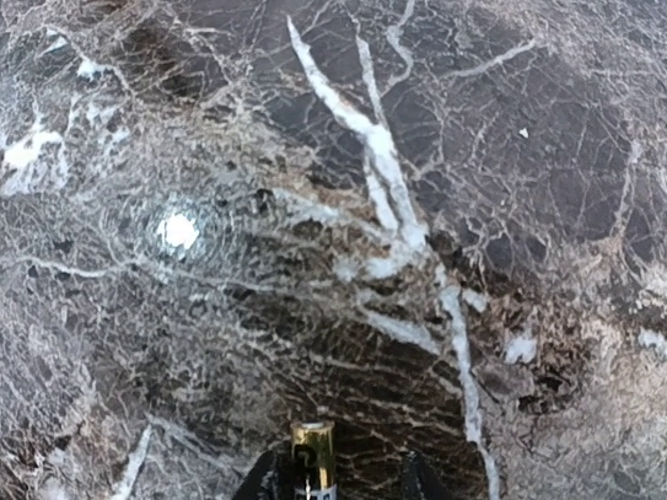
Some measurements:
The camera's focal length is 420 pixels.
depth reading for pixel (531, 220) = 10.4 centimeters
sensor-to-battery located at (316, 463) distance = 9.0 centimeters
est. distance the battery located at (316, 463) to pixel (321, 292) = 4.1 centimeters
